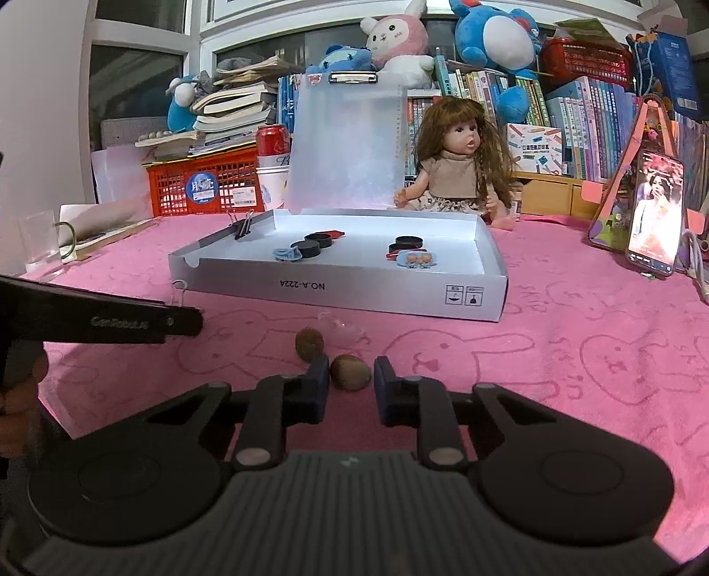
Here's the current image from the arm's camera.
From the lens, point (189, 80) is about 65.6 centimetres away.
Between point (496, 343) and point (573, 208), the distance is 51.3 centimetres.
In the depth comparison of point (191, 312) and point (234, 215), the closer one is point (191, 312).
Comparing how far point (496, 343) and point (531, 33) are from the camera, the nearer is point (496, 343).
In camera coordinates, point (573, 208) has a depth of 53.4 centimetres.
